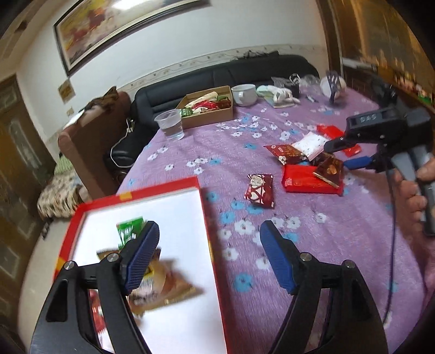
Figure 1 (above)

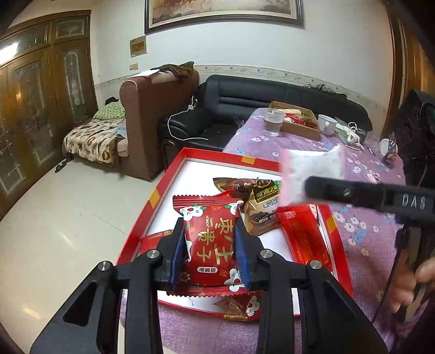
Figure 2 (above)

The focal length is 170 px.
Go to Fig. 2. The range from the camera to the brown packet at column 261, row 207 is 198 mm.
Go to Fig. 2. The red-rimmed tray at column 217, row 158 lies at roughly 319 mm from the camera.
